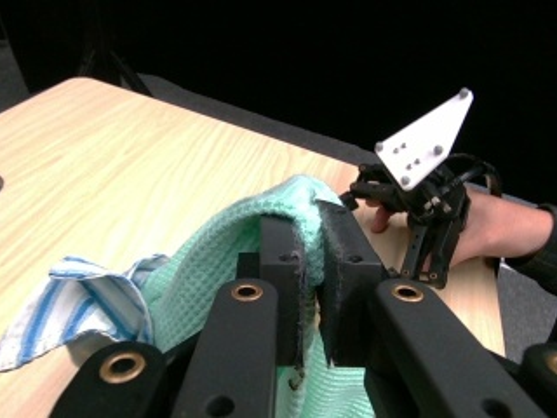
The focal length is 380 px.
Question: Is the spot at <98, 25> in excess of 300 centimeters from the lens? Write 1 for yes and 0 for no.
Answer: 0

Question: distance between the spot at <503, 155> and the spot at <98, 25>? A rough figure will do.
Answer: 151 centimeters.

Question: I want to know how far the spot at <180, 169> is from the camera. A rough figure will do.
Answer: 43 centimeters.

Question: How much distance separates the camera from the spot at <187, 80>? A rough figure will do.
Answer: 158 centimeters.

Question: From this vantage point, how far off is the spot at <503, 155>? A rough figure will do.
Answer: 129 centimeters.

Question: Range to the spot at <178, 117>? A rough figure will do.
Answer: 51 centimeters.

